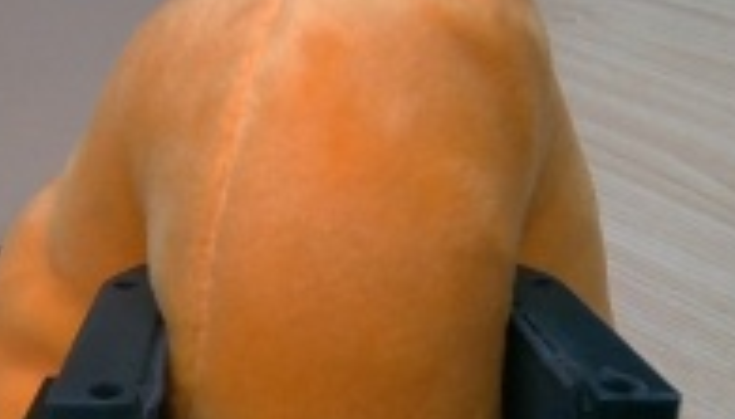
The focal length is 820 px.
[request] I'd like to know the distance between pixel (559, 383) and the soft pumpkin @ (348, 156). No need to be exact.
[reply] 3 cm
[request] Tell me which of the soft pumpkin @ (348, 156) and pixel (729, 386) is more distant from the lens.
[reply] pixel (729, 386)
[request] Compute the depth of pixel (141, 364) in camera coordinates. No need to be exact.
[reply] 7 cm
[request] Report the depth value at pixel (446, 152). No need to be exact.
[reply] 8 cm
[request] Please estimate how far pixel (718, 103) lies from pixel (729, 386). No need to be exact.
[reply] 13 cm
